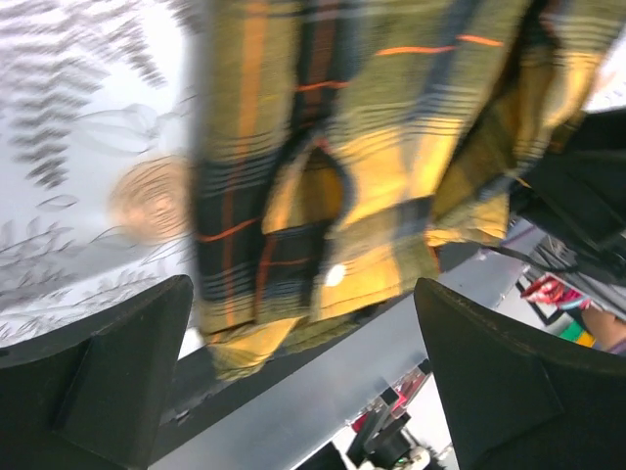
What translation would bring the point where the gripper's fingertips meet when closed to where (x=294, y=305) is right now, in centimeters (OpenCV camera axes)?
(-0.4, 1.6, 4.7)

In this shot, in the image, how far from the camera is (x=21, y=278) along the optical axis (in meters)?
0.130

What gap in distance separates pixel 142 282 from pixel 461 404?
132 mm

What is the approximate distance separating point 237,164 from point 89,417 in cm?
9.0

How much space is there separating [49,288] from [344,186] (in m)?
0.118

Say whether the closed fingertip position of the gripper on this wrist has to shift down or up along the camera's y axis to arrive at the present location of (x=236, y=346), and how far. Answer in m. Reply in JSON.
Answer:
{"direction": "down", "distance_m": 0.039}

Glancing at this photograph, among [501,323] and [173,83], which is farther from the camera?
[173,83]

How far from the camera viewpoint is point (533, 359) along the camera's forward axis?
0.238ft

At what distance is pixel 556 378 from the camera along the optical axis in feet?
0.215

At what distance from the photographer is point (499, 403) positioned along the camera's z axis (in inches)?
3.33

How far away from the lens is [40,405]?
65mm

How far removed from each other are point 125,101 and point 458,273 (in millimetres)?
467

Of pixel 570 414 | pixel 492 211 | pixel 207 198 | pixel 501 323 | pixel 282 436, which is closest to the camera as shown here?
pixel 570 414

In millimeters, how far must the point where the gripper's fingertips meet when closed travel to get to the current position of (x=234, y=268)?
38

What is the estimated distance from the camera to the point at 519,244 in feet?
1.969

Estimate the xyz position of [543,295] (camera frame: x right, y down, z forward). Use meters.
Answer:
(0.629, 0.149, 1.004)

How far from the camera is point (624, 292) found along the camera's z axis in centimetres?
60.6

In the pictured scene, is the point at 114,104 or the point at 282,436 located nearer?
the point at 114,104

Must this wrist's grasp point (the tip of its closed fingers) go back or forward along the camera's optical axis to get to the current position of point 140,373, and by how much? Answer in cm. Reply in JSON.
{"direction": "back", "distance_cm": 4.5}

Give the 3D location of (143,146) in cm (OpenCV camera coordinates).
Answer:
(-5.4, -3.1, 12.7)

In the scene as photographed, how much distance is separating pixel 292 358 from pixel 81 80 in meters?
0.276

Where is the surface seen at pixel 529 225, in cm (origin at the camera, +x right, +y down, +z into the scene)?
(34.5, -2.0, 58.5)

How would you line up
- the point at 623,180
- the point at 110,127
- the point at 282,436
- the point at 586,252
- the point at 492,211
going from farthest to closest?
the point at 282,436, the point at 586,252, the point at 492,211, the point at 623,180, the point at 110,127

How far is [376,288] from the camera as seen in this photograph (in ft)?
0.693

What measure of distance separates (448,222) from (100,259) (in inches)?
7.99

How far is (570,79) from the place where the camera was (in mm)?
195

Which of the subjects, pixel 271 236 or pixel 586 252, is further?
pixel 586 252
